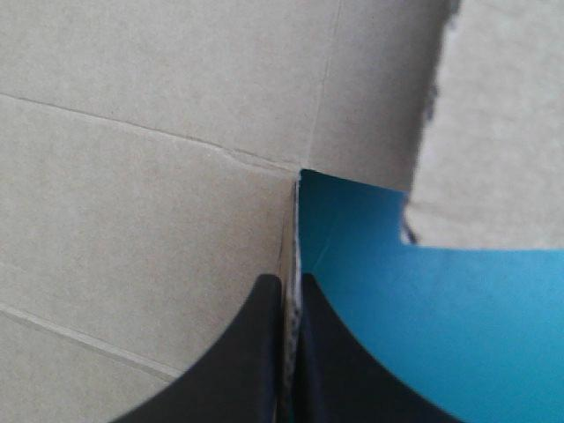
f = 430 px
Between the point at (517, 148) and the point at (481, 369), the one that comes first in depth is the point at (517, 148).
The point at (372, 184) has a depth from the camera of 19.0 centimeters.
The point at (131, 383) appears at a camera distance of 22.0 centimeters.
